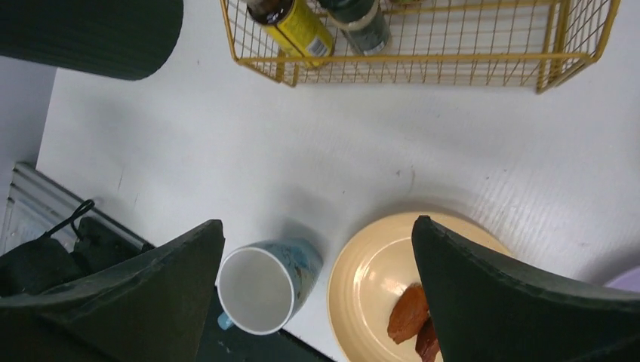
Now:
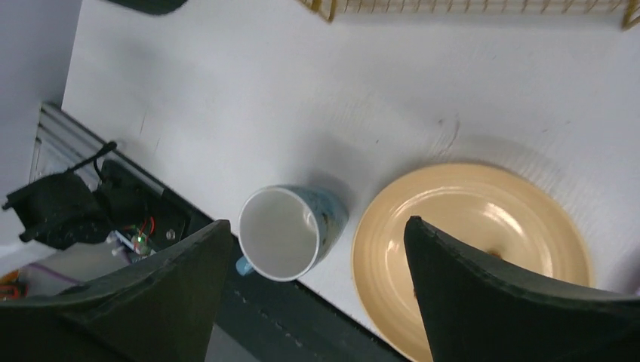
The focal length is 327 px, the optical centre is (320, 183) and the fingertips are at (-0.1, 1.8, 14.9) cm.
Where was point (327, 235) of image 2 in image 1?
[301, 288]
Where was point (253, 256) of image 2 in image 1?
[233, 313]
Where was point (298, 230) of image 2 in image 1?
[273, 287]
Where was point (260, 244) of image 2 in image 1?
[240, 303]
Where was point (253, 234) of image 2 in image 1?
[232, 294]
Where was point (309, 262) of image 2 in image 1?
[285, 316]
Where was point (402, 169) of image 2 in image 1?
[368, 216]
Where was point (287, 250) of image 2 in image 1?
[264, 306]
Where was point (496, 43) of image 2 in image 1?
[437, 107]
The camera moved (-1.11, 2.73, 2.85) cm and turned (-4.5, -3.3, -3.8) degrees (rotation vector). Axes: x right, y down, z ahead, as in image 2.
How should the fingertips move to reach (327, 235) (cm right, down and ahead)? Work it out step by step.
In image 1: (301, 288)
Lens distortion: small
With the camera's turn undone = (301, 288) rotated by (4.5, 3.3, 3.8) degrees = (314, 259)
Parallax in y = 259 - 235 = 24 px
Pixels from centre = 259 - 183 = 76 px
Depth = (focal length * move down - pixels from centre * move ahead) / parallax = (327 * 2.73 - 76 * 2.85) / 24 = (892.71 - 216.6) / 24 = 676.11 / 24 = 28.2 cm
Right of the camera = (x - centre x) * depth / focal length = (327 - 320) * 28.2 / 327 = 0.6 cm
Down from the camera = (y - centre y) * depth / focal length = (235 - 183) * 28.2 / 327 = 4.5 cm
From the fingertips = (right, down, depth) - fingertips = (0.6, 4.5, 28.2) - (-0.1, 1.8, 14.9) = (0.7, 2.7, 13.3) cm
Between the fingers? no
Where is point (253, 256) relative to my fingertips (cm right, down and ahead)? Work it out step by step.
In image 1: (233, 313)
Lens distortion: small, but the point shifts too little to triangulate reliably
Depth ≈ 29.0 cm
Right of the camera = (x - centre x) * depth / focal length = (253 - 320) * 29.0 / 327 = -5.9 cm
Down from the camera = (y - centre y) * depth / focal length = (256 - 183) * 29.0 / 327 = 6.5 cm
From the fingertips = (right, down, depth) - fingertips = (-5.9, 6.5, 29.0) - (-0.1, 1.8, 14.9) = (-5.8, 4.7, 14.1) cm
Between the fingers? no
